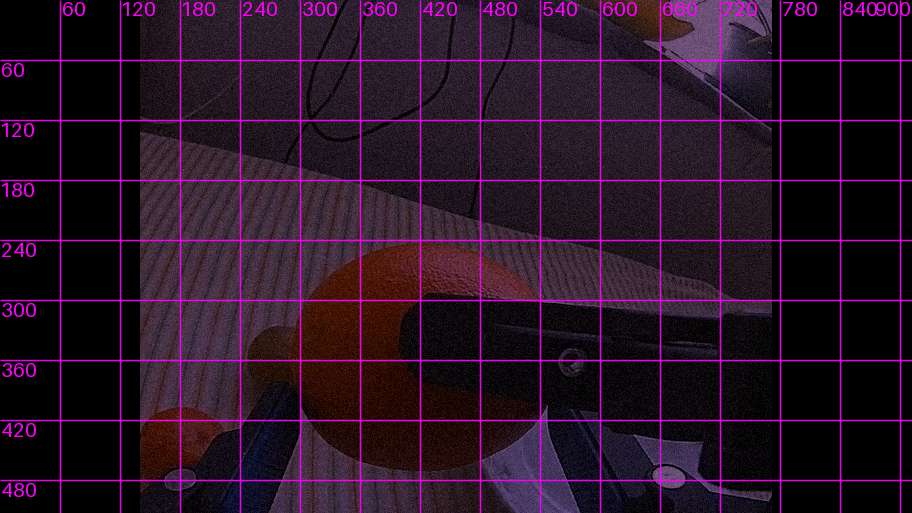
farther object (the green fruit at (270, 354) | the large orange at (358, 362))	the green fruit
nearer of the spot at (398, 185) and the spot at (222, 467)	the spot at (222, 467)
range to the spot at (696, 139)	514 millimetres
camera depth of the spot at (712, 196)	571 millimetres
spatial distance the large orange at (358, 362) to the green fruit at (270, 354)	109 millimetres
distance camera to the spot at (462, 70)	431 millimetres
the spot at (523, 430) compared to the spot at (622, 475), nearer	the spot at (622, 475)
